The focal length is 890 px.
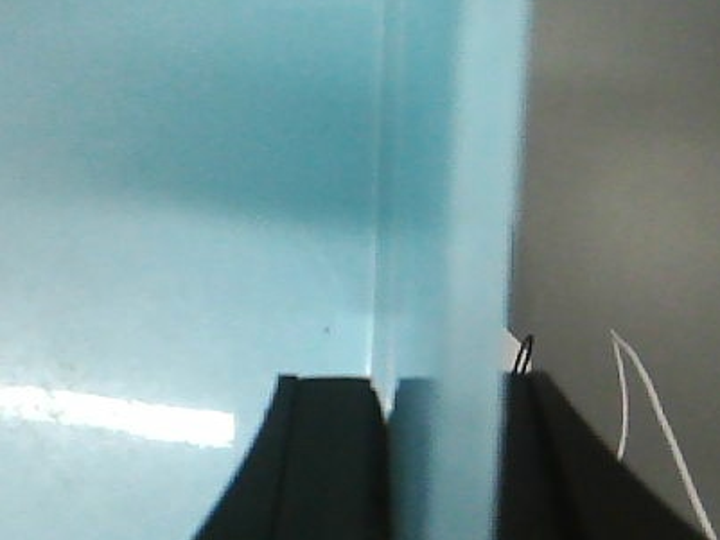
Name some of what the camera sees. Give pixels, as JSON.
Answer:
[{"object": "thin white cable", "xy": [674, 447]}]

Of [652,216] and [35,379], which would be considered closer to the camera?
[35,379]

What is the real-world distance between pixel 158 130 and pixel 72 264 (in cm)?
3.2

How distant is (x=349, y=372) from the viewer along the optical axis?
19.3cm

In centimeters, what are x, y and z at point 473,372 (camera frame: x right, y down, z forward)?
(0.9, 0.8, 7.3)

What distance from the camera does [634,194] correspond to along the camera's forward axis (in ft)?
3.44

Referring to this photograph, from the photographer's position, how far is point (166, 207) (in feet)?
0.60

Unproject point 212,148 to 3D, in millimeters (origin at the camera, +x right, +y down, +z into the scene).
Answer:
(-30, -25, 181)

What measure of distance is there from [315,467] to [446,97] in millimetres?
40

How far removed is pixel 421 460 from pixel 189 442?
0.12 m

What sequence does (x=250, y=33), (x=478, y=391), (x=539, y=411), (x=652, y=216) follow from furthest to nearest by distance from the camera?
(x=652, y=216), (x=250, y=33), (x=539, y=411), (x=478, y=391)

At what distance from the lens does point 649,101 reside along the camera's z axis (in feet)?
3.40

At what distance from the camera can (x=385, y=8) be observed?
172 millimetres

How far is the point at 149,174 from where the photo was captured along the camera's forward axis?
0.18 metres

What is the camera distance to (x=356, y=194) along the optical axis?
0.19 m

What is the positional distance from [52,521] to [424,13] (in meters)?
0.14

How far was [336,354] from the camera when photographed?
192mm

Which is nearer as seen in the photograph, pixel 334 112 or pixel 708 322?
pixel 334 112
